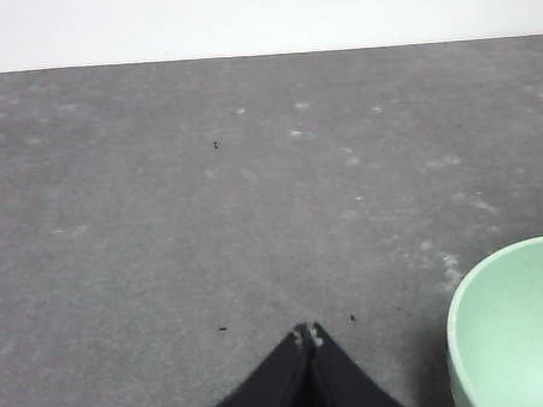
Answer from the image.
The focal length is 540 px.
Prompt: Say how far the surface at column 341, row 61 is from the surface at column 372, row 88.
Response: Approximately 11.3 cm.

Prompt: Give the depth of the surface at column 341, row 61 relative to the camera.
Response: Approximately 73.6 cm.

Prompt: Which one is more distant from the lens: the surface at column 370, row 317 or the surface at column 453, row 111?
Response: The surface at column 453, row 111.

